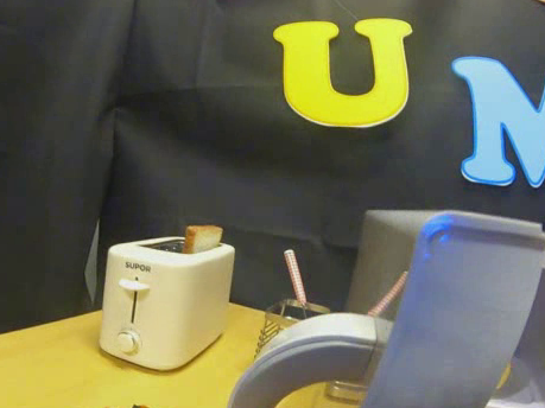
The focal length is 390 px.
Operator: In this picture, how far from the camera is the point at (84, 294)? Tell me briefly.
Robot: Somewhere near 0.898 m.
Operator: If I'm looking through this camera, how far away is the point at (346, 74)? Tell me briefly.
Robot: Roughly 0.777 m from the viewpoint.
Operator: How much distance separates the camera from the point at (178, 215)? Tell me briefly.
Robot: 0.880 m, roughly.
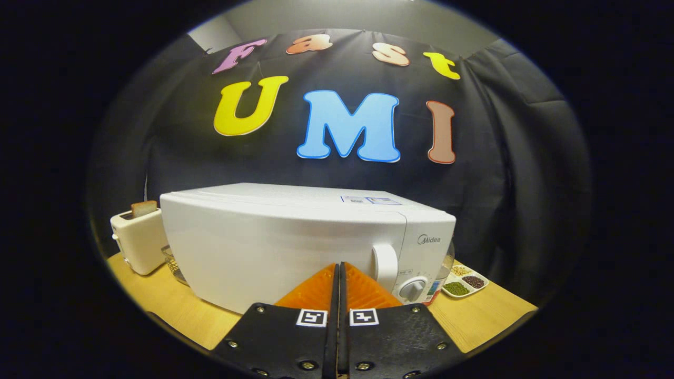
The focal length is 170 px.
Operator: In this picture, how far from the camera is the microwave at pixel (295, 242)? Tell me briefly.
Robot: Somewhere near 0.152 m.
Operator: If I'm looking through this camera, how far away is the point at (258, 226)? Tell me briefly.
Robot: Roughly 0.147 m from the viewpoint.
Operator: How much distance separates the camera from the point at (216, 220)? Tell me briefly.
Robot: 0.143 m, roughly.
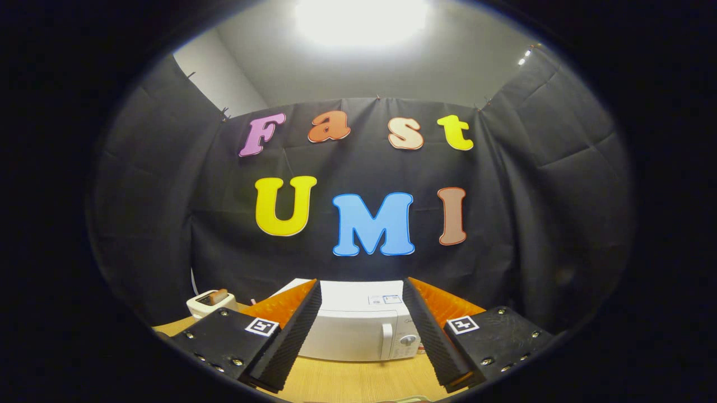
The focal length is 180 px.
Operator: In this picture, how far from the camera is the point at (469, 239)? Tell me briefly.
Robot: Somewhere near 0.743 m.
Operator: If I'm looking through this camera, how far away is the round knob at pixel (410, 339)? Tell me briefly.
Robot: Roughly 0.316 m from the viewpoint.
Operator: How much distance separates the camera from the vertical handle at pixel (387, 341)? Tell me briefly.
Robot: 0.320 m, roughly.
